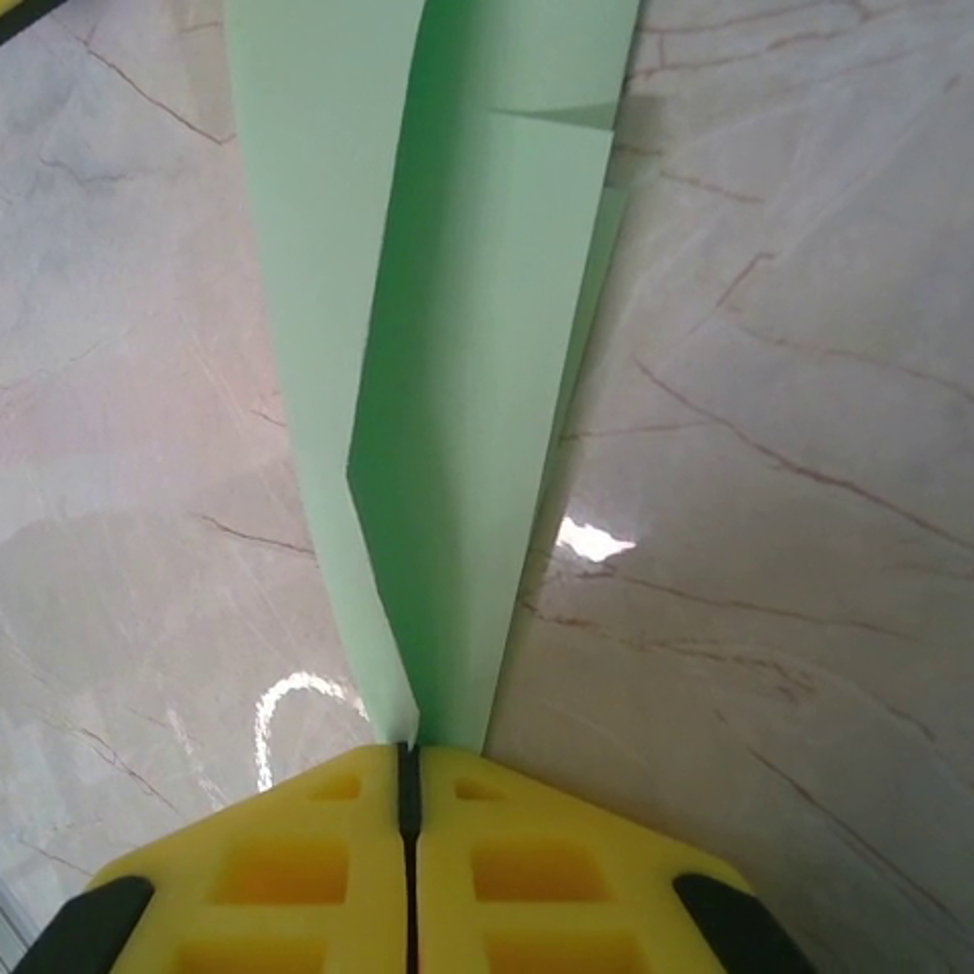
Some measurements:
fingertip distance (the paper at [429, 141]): 2.7 inches
